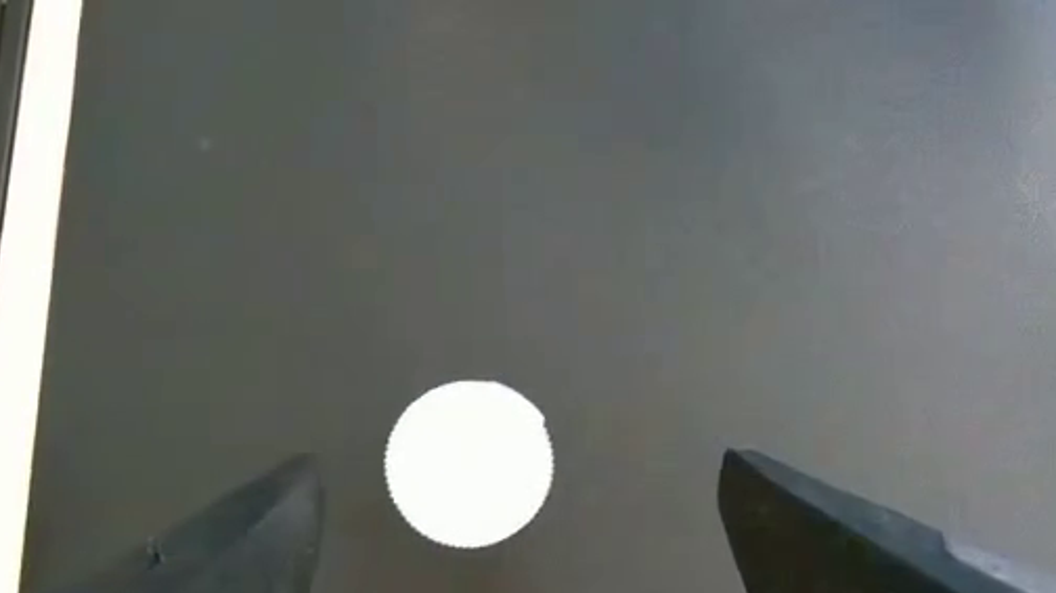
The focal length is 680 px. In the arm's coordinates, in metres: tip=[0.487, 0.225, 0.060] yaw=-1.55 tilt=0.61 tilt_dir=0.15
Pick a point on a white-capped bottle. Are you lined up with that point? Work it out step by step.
White-capped bottle: at (468, 462)
Going straight down, the gripper lands at: (539, 486)
Offset right in the picture ≈ -0.011 m
Offset up in the picture ≈ 0.003 m
Picture right, in the arm's axes = (cos(yaw), sin(yaw)) = (cos(-1.55), sin(-1.55)) = (0.021, -1.000)
Picture up, in the arm's axes = (-sin(yaw), cos(yaw)) = (1.000, 0.021)
Move = offset right · picture right + offset up · picture up = -0.011 · (0.021, -1.000) + 0.003 · (1.000, 0.021) = (0.003, 0.011) m
New position = tip + move = (0.487, 0.225) + (0.003, 0.011) = (0.490, 0.236) m
Distance to move = √(0.003² + 0.011²) = 0.011 m
Lined up (within 0.02 m)? 0.011 < 0.02, so yes
